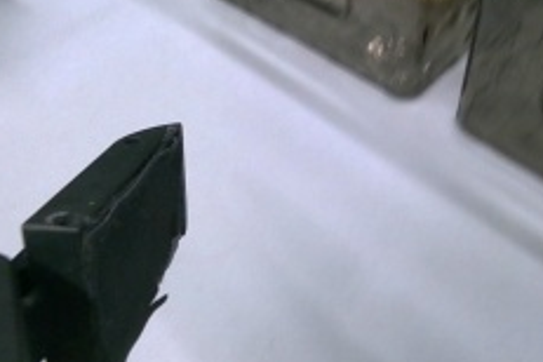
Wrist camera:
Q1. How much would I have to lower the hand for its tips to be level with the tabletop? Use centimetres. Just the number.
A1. 8.1

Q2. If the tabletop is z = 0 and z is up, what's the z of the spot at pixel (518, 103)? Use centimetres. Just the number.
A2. 3.1

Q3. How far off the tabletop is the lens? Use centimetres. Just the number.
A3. 16.8

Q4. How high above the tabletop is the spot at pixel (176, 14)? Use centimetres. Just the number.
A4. 0.0

